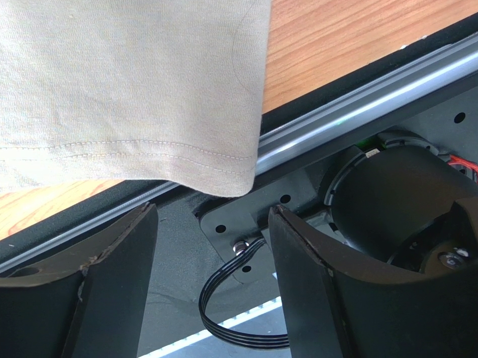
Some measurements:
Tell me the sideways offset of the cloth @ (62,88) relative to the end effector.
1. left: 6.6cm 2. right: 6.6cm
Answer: 1
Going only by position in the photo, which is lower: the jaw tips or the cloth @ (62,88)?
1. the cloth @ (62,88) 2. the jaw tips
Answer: 2
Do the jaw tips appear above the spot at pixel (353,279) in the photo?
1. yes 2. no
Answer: 1
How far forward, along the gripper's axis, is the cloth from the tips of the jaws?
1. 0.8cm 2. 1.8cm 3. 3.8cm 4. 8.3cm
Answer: 3
